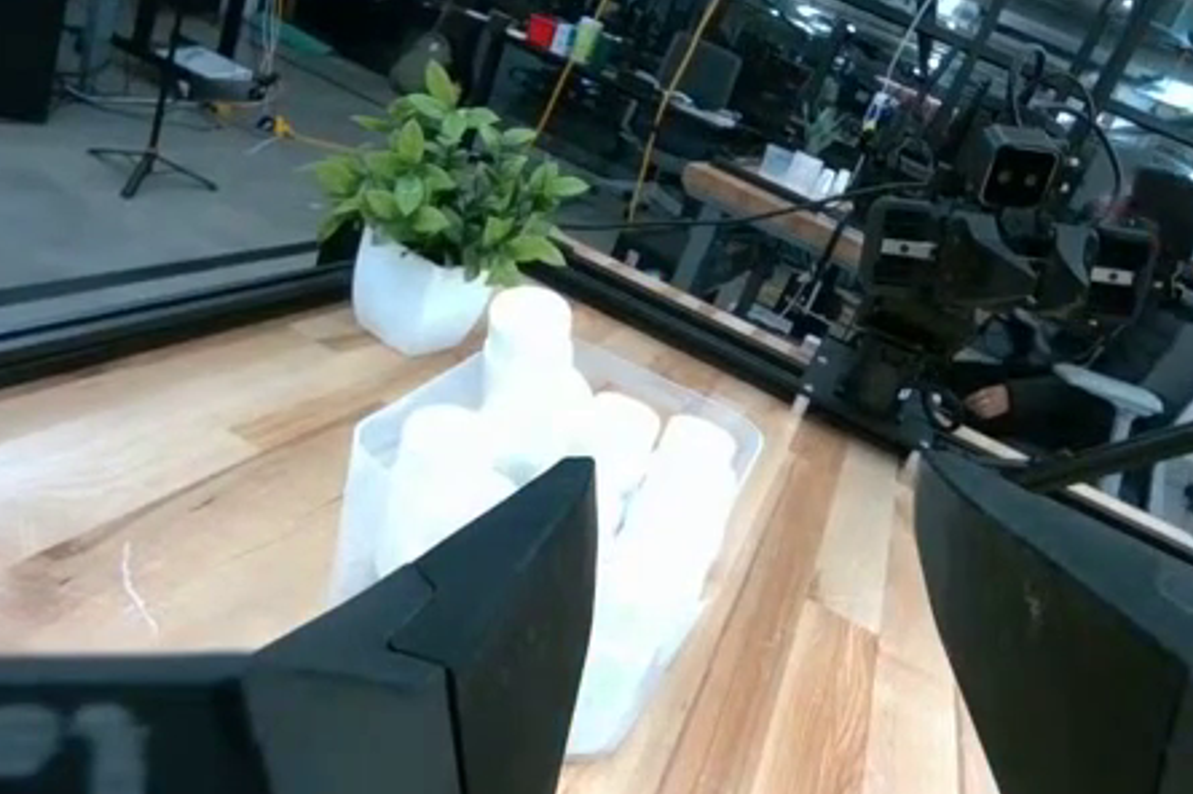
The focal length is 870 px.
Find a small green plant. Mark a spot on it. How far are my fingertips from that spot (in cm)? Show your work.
Where the fingertips would meet: pixel (767, 496), depth: about 11.0 cm
Small green plant: pixel (451, 191), depth: about 50.0 cm
Forward = object depth - fingertip depth = 50.0 - 11.0 = 39.0 cm
Right of the fingertips: about -14.6 cm
Down from the fingertips: about -10.7 cm
Total distance = sqrt(forward^2 + right^2 + down^2) = sqrt(39.0^2 + (-14.6)^2 + (-10.7)^2) = 43.0 cm
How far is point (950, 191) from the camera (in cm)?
61.3
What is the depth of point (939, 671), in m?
0.462
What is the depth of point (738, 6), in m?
3.857
